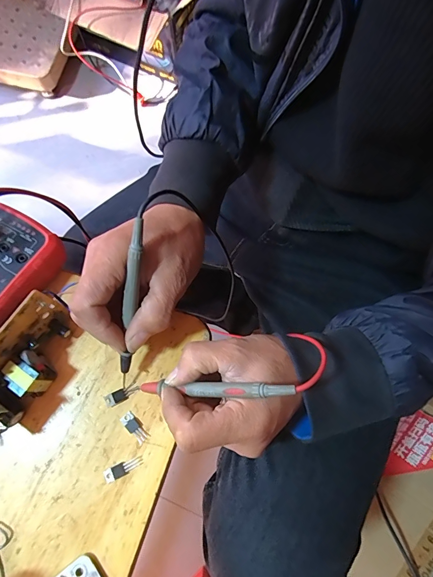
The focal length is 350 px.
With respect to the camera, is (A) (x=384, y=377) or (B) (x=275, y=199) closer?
(A) (x=384, y=377)

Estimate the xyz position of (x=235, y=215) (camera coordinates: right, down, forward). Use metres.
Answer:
(0.026, -0.100, 0.475)

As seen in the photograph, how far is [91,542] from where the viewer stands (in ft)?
0.889

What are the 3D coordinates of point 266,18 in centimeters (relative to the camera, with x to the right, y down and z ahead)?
(3.7, -19.9, 25.8)

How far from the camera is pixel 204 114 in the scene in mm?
304

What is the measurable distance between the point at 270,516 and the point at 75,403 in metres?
0.180

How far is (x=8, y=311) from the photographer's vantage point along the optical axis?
283mm

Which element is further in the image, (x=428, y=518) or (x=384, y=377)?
(x=428, y=518)

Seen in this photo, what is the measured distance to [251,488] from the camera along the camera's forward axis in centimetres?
28.3

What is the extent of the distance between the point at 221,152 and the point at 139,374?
0.212m

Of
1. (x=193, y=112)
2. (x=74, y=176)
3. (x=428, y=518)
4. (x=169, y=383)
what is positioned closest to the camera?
(x=169, y=383)

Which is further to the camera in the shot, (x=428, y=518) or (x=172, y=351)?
(x=428, y=518)

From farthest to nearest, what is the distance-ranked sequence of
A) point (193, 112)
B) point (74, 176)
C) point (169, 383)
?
point (74, 176)
point (193, 112)
point (169, 383)

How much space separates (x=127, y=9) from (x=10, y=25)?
1.209ft

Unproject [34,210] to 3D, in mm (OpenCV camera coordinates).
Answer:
(-482, -209, 931)

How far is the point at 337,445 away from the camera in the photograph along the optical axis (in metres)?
0.296

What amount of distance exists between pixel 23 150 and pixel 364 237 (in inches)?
38.57

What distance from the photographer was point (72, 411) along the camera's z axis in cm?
29.5

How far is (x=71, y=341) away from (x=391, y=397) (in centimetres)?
27.2

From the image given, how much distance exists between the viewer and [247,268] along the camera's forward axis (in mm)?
458

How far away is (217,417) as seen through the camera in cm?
23.2

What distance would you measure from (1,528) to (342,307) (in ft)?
1.206

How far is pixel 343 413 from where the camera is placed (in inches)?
10.82
